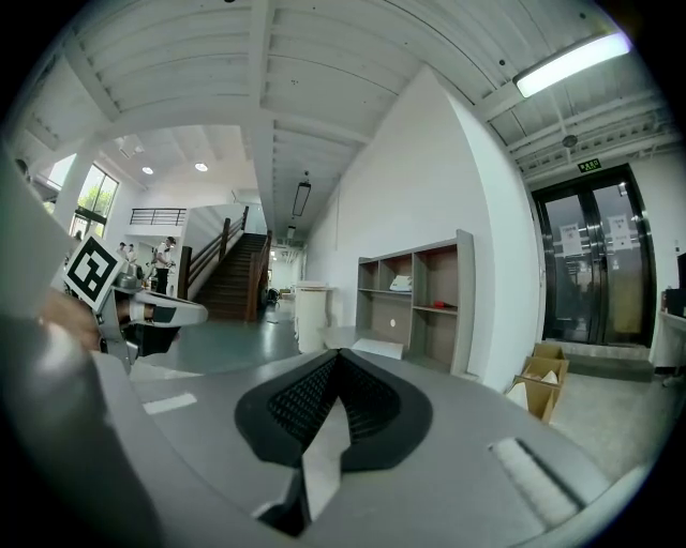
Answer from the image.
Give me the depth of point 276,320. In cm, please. 305 cm
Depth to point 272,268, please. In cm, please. 484 cm
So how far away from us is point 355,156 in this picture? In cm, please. 193 cm
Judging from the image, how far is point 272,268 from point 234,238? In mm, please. 1973 mm
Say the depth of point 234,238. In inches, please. 199 in
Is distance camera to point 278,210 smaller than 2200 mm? no
